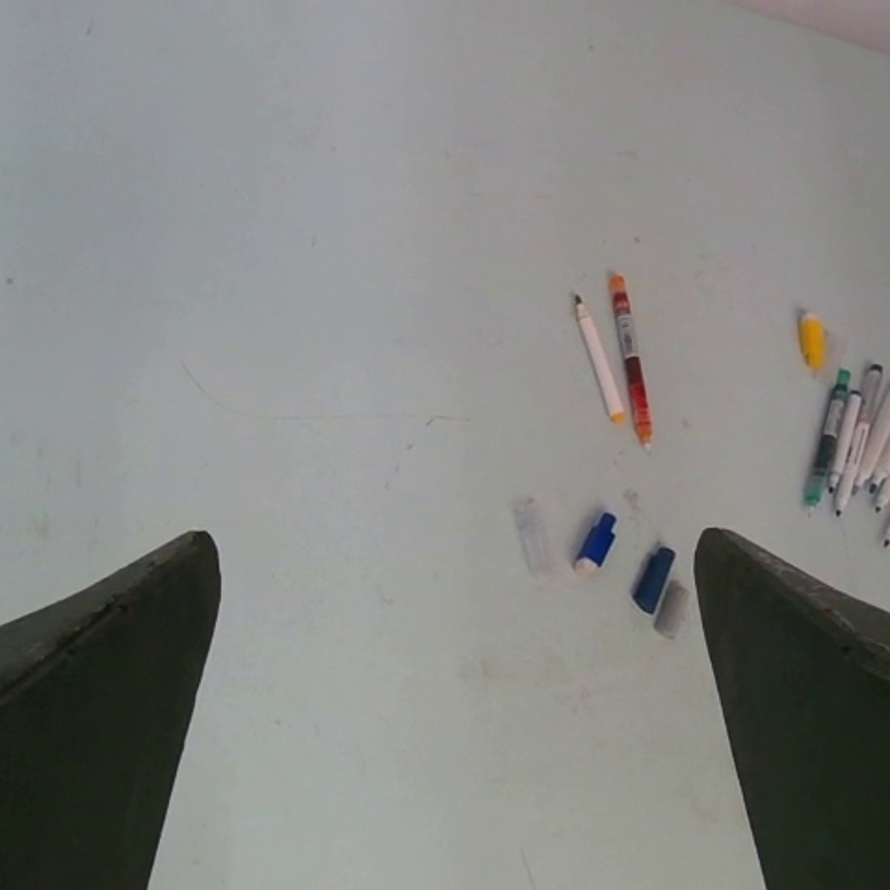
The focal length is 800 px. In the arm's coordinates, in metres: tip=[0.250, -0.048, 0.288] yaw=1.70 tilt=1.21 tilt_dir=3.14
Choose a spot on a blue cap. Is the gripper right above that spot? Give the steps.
Blue cap: pixel (599, 539)
Spot straight below the gripper: (276, 643)
Error right in the image ~ 0.181 m
Error up in the image ~ 0.062 m
Image right, in the arm's axes = (cos(yaw), sin(yaw)) = (cos(1.70), sin(1.70)) = (-0.129, 0.992)
Image up, in the arm's axes = (-sin(yaw), cos(yaw)) = (-0.992, -0.129)
Move = error right * image right + error up * image up = 0.181 * (-0.129, 0.992) + 0.062 * (-0.992, -0.129) = (-0.085, 0.172) m
Target = tip + move = (0.250, -0.048) + (-0.085, 0.172) = (0.165, 0.124) m
Length of the move = sqrt((-0.085)**2 + 0.172**2) = 0.192 m
Lined up (within 0.02 m)? 0.192 >= 0.02, so no
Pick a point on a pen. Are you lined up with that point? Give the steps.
Pen: pixel (614, 283)
Spot straight below the gripper: (276, 643)
Error right in the image ~ 0.204 m
Error up in the image ~ 0.239 m
Image right, in the arm's axes = (cos(yaw), sin(yaw)) = (cos(1.70), sin(1.70)) = (-0.129, 0.992)
Image up, in the arm's axes = (-sin(yaw), cos(yaw)) = (-0.992, -0.129)
Move = error right * image right + error up * image up = 0.204 * (-0.129, 0.992) + 0.239 * (-0.992, -0.129) = (-0.263, 0.172) m
Target = tip + move = (0.250, -0.048) + (-0.263, 0.172) = (-0.013, 0.124) m
Length of the move = sqrt((-0.263)**2 + 0.172**2) = 0.314 m
Lined up (within 0.02 m)? 0.314 >= 0.02, so no
